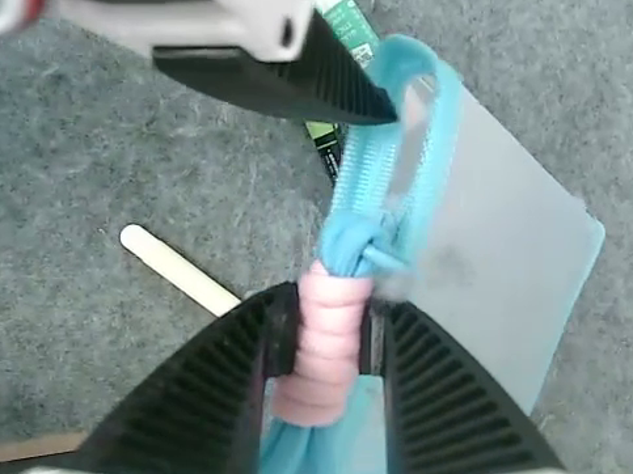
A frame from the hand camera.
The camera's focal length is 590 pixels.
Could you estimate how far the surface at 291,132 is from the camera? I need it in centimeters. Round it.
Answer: 29 centimeters
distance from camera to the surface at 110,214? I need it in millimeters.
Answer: 279 millimeters
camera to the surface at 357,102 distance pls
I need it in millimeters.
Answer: 142 millimeters
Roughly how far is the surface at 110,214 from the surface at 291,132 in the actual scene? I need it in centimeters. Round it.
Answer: 9 centimeters
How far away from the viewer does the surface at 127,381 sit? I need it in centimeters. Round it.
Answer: 28 centimeters
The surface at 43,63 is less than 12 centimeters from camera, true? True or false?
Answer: False
